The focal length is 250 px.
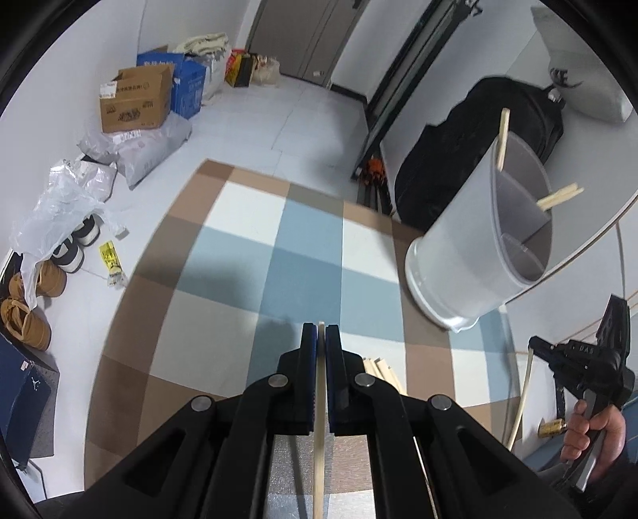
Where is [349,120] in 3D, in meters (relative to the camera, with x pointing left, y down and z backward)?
(-0.218, -1.057, -1.455)

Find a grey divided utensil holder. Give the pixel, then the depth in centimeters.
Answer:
[483, 236], 14.9 centimeters

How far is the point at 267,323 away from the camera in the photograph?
16.9 cm

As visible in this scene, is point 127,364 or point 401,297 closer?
point 127,364

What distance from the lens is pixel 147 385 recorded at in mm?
114

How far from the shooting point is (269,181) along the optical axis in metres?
0.24

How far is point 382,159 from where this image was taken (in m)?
1.11

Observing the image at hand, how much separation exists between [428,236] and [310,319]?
0.451ft

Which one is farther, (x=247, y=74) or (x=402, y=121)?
(x=247, y=74)

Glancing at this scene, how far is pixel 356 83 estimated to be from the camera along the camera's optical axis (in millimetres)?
1714

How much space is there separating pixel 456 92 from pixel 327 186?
65.9cm

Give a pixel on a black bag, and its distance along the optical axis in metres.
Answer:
(479, 132), 0.326 metres

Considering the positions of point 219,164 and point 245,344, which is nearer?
point 245,344

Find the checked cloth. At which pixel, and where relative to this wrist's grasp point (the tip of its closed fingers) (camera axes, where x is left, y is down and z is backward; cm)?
[255,256], offset (5.0, -4.9, -6.3)

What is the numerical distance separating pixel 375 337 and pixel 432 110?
1014 millimetres

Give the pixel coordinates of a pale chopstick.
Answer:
[319,419]

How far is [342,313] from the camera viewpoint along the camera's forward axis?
0.20 meters

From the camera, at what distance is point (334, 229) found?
242 millimetres

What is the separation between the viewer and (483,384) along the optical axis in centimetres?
20.8

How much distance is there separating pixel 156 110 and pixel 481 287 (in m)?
0.98

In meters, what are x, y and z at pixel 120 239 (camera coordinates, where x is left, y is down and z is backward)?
(0.570, -0.099, -0.535)
